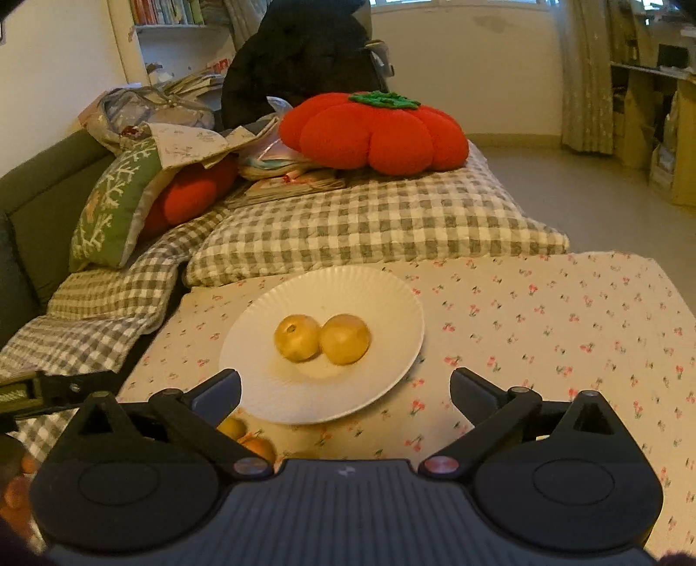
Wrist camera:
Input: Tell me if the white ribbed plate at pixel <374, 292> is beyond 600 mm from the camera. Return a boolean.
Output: false
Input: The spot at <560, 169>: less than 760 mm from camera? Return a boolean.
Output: false
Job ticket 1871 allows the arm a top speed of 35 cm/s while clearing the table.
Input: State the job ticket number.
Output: 1871
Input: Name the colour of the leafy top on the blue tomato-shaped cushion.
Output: The cushion is red; its top is green.
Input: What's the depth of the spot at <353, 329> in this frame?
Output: ~306 mm
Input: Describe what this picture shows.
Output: A black gripper faces a table with a small-flowered cloth and a white plate holding two round yellowish items, with checked cushions, a red tomato-shaped cushion and a cluttered room behind.
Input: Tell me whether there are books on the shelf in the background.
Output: Yes, there are books.
